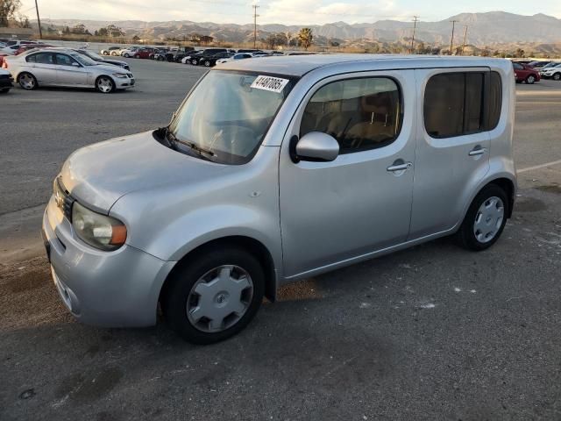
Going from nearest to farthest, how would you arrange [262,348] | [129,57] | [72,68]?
[262,348] < [72,68] < [129,57]

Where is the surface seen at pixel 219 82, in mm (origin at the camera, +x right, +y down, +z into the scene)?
(-475, -994, 3686)

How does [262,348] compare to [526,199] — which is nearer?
[262,348]

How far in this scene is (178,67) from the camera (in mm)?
40406

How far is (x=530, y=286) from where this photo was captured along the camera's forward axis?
3965 mm

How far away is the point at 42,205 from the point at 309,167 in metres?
3.95

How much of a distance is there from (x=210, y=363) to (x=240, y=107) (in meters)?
1.74

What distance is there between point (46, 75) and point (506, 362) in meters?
18.2

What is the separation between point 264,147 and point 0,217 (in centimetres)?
382

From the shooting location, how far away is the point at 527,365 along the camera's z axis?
294cm

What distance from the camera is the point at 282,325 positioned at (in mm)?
3318

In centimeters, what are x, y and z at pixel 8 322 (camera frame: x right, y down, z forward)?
(-188, 77, 327)

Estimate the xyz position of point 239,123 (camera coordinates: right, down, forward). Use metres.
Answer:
(-0.28, -0.60, 3.26)

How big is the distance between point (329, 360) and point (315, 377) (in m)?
0.19

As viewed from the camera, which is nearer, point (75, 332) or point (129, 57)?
point (75, 332)

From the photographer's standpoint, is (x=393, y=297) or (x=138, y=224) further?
(x=393, y=297)

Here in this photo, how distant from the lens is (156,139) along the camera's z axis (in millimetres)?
3719

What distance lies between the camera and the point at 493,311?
3555 millimetres

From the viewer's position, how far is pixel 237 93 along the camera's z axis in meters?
3.46

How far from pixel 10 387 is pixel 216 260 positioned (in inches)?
53.2

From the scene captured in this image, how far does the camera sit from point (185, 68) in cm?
3803

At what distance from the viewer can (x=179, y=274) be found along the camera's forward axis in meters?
2.78

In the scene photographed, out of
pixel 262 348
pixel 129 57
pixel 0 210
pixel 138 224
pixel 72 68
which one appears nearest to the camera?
pixel 138 224
